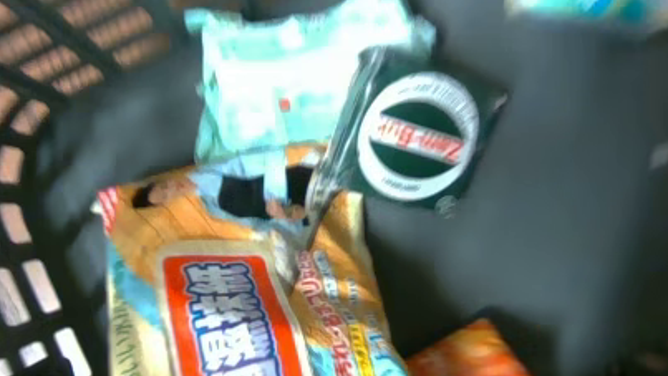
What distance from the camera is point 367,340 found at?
20.8cm

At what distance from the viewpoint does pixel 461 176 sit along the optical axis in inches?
9.53

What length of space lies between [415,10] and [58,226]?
209mm

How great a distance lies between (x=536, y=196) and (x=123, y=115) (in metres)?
0.211

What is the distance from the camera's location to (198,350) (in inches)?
7.49

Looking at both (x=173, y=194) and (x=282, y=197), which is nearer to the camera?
(x=173, y=194)

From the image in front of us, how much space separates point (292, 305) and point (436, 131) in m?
0.095

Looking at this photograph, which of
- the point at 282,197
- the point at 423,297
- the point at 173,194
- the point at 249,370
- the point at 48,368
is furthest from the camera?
the point at 423,297

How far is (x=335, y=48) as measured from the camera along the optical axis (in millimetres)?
236

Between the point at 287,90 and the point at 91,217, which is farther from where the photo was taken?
the point at 91,217

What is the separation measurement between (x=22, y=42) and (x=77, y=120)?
67 millimetres

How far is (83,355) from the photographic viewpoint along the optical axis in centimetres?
25.3

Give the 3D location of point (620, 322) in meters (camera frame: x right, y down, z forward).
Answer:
(0.143, 0.067, 0.265)

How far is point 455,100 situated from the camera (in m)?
0.230

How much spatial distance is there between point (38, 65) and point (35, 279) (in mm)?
97

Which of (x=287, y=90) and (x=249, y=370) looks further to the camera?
(x=287, y=90)

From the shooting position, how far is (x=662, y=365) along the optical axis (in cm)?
24.9

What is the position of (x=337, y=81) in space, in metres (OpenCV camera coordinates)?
(0.001, -0.047, 0.239)

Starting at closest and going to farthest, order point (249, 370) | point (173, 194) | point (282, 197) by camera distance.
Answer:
point (249, 370) → point (173, 194) → point (282, 197)

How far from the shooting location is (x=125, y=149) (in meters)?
0.272

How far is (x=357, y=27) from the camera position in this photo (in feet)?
0.775

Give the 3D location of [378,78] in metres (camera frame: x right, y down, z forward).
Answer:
(0.018, -0.044, 0.221)

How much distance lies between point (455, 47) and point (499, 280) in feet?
0.391
